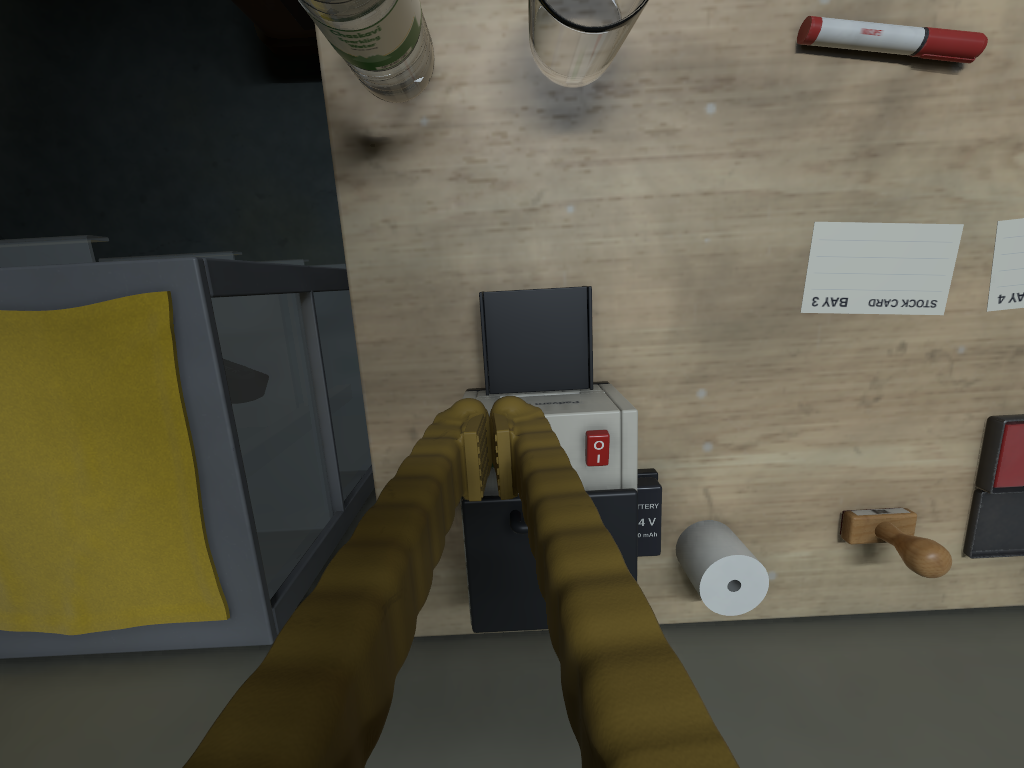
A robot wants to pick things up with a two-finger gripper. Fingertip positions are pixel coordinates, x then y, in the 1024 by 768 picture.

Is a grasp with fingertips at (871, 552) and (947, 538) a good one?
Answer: Yes

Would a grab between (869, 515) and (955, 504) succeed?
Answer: No

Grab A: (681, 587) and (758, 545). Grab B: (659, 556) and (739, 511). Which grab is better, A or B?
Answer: A

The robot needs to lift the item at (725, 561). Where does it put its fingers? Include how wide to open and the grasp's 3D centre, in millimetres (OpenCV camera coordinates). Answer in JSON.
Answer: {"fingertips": [[681, 588], [755, 539]], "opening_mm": 82, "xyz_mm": [192, 167, 423]}

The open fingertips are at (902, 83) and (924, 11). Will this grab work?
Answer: Yes

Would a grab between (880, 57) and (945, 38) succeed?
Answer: No

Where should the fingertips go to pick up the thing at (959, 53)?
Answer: [[877, 71], [890, 15]]

